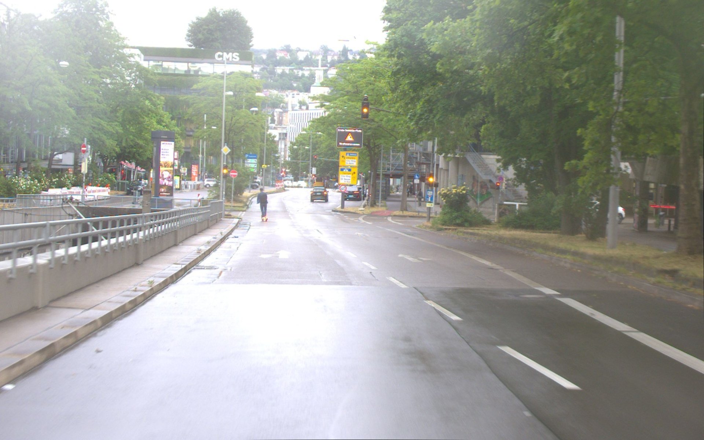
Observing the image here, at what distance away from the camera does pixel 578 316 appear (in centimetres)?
1702

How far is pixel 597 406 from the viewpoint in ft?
31.0

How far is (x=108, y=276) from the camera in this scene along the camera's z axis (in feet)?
65.2

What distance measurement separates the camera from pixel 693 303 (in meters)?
19.9

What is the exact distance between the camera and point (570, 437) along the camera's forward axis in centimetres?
824

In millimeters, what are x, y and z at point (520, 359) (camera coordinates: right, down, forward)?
(1660, 1390, 12198)

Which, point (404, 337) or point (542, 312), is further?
point (542, 312)

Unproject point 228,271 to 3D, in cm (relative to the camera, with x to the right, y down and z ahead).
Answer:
(-250, 115, 2582)

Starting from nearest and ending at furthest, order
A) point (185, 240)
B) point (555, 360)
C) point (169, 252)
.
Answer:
point (555, 360) → point (169, 252) → point (185, 240)

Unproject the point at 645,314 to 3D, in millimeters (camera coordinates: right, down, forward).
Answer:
(4139, 1374, 17571)

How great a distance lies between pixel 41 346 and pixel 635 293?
508 inches

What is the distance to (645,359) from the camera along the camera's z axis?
12.4 m

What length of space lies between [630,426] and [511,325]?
23.0 feet

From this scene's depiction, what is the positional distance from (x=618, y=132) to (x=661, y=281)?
943cm

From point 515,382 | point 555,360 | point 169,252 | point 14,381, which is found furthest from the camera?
point 169,252

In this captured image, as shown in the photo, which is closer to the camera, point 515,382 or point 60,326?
point 515,382

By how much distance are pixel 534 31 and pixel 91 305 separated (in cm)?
1973

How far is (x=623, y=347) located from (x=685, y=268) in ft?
38.3

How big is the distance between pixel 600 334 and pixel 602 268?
13637 millimetres

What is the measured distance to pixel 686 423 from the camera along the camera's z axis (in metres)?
8.80

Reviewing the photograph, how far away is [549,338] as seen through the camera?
1446cm

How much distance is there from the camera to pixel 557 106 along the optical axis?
129ft

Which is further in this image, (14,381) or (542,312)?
(542,312)
